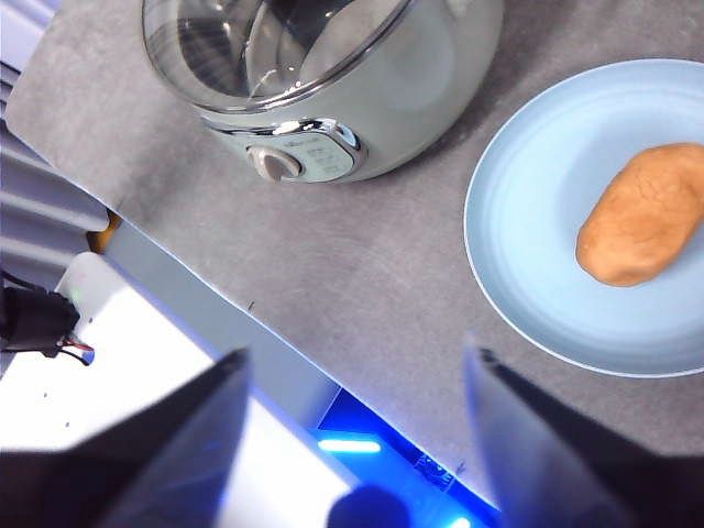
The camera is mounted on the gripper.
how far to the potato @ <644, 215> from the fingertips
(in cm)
20.9 cm
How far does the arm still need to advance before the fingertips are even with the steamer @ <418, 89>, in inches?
8.7 in
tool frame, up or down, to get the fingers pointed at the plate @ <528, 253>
Down
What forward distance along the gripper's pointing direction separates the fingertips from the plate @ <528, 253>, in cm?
20.4 cm
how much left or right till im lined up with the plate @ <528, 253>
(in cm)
11.5 cm right
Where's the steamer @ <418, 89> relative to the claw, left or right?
Right
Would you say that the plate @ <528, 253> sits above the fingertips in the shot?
Yes
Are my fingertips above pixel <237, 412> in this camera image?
Yes
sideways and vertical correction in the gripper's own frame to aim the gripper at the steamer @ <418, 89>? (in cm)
3.8 cm right; 6.1 cm up
